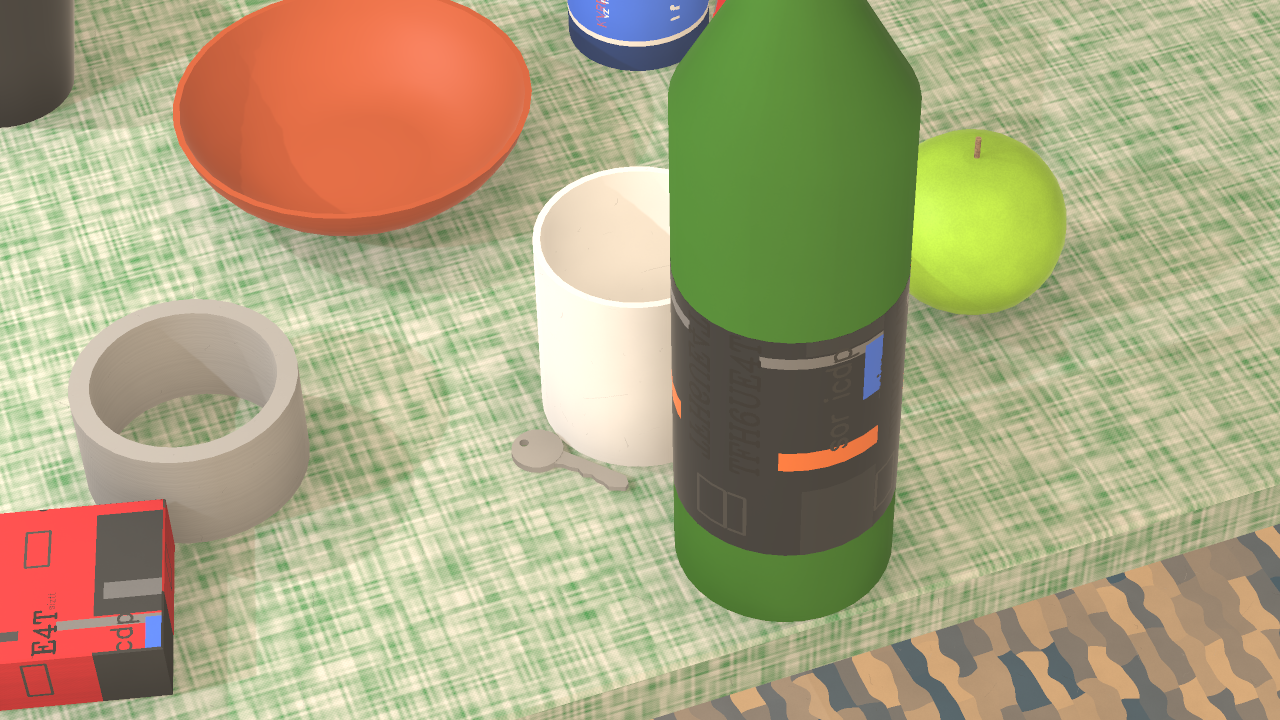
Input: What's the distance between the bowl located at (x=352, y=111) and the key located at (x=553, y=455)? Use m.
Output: 0.24
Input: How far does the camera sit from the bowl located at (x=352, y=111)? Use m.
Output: 1.35
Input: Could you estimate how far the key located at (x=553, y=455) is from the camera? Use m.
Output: 1.19
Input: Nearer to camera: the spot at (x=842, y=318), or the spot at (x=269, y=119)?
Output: spot at (x=842, y=318)
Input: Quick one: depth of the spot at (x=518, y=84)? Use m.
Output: 1.31
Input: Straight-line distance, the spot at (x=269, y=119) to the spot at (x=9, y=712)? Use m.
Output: 0.35
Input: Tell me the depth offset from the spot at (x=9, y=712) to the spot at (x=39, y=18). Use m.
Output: 0.20
